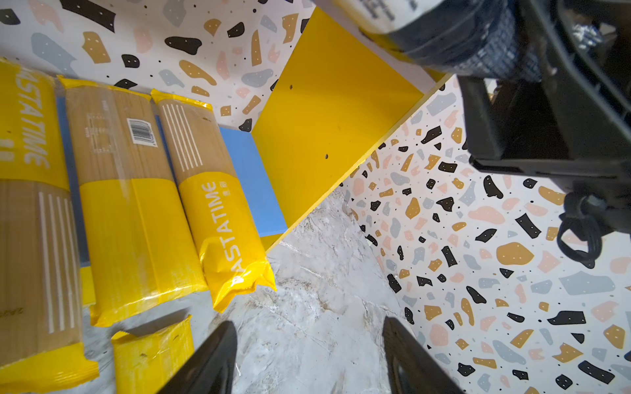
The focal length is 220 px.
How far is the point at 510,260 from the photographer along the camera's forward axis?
1.733 ft

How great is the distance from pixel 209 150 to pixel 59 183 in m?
0.14

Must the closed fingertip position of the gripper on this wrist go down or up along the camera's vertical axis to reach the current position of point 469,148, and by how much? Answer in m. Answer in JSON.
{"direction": "up", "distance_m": 0.088}

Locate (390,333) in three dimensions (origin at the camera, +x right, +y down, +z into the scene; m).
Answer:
(0.030, 0.045, 0.084)

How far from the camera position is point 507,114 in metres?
0.13

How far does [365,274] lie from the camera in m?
0.63

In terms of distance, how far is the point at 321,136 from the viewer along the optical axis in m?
0.29

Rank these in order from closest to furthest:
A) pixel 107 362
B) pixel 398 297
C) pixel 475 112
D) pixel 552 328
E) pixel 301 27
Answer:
pixel 475 112 < pixel 107 362 < pixel 301 27 < pixel 552 328 < pixel 398 297

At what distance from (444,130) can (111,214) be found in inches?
28.19

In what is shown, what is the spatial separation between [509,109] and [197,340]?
0.43 m

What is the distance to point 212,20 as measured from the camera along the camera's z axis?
0.34 metres

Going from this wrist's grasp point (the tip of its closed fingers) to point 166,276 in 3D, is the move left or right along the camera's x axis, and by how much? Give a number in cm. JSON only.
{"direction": "left", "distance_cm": 13.7}

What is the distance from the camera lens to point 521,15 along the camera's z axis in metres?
0.09

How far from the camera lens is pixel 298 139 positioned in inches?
12.85

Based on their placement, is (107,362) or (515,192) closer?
(107,362)

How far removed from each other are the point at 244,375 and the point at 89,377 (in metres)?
0.23

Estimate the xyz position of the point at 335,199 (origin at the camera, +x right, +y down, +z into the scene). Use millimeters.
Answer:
(81, -26, 736)

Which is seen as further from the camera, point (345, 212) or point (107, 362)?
point (345, 212)

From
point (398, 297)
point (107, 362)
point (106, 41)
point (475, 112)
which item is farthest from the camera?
point (398, 297)

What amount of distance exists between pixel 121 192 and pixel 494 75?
30.6 cm

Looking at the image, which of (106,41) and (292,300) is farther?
(292,300)

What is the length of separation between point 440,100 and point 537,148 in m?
0.59

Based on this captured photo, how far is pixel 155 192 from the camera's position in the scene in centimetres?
24.1

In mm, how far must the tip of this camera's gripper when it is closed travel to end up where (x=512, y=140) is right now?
161

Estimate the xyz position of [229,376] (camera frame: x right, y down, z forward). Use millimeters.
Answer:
(-32, 61, 86)

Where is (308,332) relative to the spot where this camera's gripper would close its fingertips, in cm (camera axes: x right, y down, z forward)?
(-0.5, 18.4, 35.2)

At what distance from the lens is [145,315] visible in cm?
31.9
